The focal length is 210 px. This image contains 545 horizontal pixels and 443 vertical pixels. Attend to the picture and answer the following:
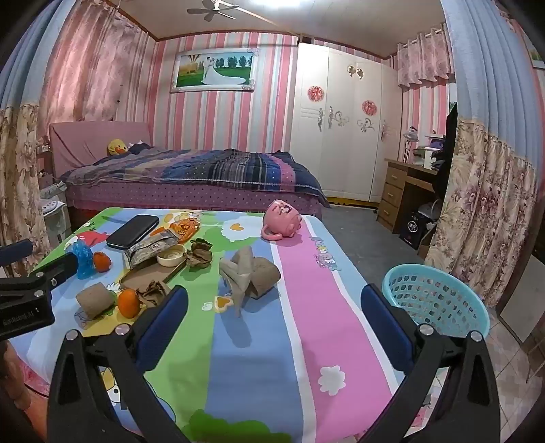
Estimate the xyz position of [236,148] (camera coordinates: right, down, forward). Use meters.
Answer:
(-0.547, -1.139, 3.010)

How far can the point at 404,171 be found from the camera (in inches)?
69.29

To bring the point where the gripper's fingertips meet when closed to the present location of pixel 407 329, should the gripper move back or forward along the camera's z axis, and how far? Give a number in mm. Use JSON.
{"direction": "back", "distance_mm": 66}

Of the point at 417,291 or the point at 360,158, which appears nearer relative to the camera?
the point at 417,291

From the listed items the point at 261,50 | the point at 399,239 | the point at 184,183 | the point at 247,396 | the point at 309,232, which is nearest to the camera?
the point at 247,396

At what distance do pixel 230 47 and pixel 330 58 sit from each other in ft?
5.075

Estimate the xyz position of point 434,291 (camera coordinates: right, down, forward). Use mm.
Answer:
(377, 158, 363)

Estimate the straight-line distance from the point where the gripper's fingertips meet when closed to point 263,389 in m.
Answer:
0.142

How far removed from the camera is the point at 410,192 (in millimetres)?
1761

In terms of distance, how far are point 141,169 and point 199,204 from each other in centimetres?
51.1

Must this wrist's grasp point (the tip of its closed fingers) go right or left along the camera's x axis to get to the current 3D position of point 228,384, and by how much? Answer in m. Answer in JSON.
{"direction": "left", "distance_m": 0.048}

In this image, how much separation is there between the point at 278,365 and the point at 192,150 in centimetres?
283.4

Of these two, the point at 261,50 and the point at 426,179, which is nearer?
the point at 426,179

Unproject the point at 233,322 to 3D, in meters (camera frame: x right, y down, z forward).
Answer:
(-0.052, 0.131, 0.253)

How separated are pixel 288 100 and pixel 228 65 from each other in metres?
1.102

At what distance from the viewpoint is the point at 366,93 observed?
7.234 feet

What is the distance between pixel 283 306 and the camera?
0.292m

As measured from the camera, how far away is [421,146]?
5.950 feet

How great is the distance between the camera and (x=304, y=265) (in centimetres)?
39.4

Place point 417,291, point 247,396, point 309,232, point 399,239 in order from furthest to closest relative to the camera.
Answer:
point 399,239
point 309,232
point 417,291
point 247,396

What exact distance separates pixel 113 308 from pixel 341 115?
110.53 inches

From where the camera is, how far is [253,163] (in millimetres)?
1387

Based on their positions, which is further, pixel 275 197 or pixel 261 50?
pixel 261 50

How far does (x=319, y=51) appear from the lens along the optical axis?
1.985 meters

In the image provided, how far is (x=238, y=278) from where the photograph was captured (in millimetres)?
244

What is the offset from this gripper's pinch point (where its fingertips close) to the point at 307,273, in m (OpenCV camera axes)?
(0.061, 0.054, 0.243)

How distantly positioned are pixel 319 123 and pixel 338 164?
0.582 meters
